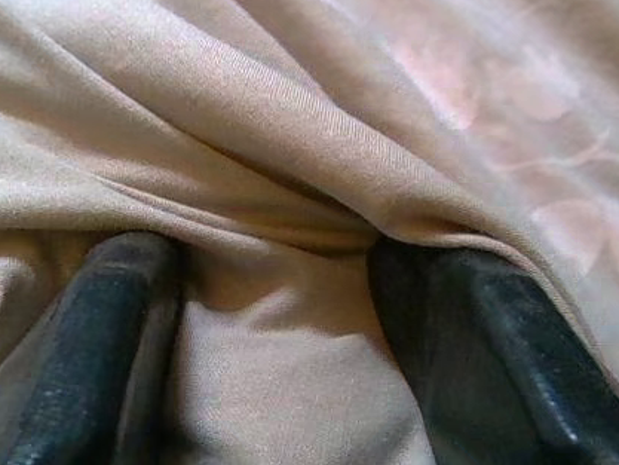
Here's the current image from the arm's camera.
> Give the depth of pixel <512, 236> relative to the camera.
Approx. 3.1 inches
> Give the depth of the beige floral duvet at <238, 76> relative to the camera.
Approx. 3.5 inches
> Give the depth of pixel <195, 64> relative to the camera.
Approx. 3.6 inches
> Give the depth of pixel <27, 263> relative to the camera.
Approx. 3.4 inches
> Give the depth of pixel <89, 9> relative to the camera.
Approx. 4.0 inches
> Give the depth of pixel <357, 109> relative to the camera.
Approx. 4.0 inches
